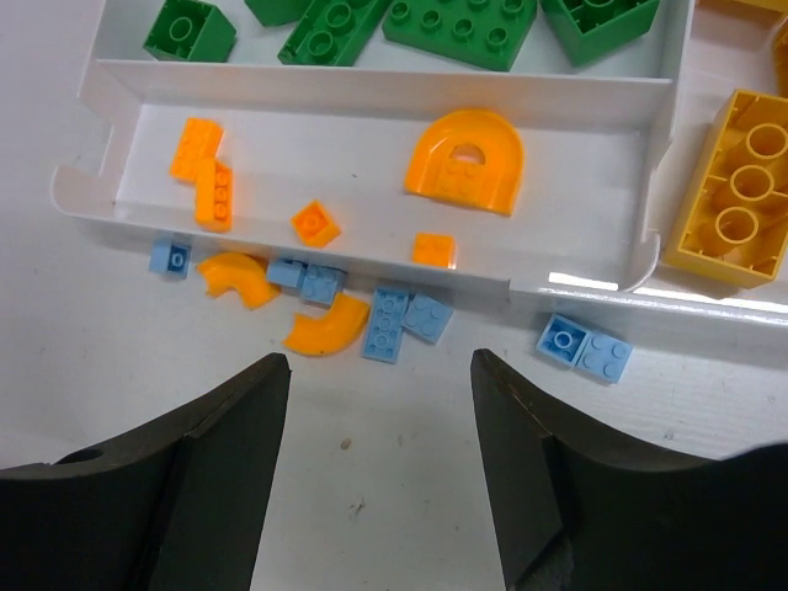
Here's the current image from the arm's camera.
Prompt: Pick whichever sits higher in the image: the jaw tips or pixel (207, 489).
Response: the jaw tips

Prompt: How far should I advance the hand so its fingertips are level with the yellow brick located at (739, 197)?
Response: ~0.053 m

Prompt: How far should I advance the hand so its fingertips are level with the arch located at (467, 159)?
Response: ~0.103 m

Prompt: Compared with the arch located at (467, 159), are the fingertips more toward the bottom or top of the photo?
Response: bottom

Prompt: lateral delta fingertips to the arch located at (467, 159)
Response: right: 0.037 m

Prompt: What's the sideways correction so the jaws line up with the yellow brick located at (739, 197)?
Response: right: 0.125 m

